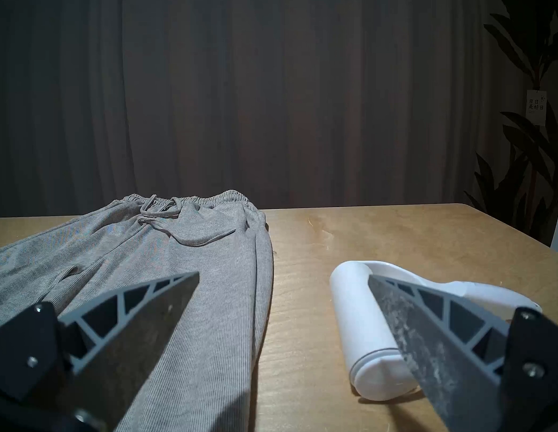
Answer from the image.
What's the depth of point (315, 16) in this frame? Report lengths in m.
0.90
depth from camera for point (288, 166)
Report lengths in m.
1.11
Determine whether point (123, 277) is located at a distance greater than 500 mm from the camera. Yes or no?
No.
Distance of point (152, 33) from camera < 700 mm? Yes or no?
No.
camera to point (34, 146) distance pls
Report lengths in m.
1.08
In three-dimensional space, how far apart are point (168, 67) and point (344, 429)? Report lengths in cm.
123
